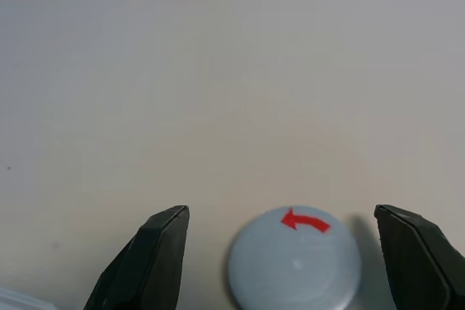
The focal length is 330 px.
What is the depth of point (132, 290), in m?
0.076
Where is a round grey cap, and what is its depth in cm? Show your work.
Pixel: (294, 268)
Edges: (228, 274), (360, 266)
Apparent span = √((360 - 228)² + (274 - 266)²) = 132 px
Actual span ≈ 5.2 cm
Depth = focal length × actual span / apparent span = 330 × 5.2 / 132 = 13.0 cm
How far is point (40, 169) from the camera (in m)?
0.179
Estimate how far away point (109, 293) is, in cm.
7.6
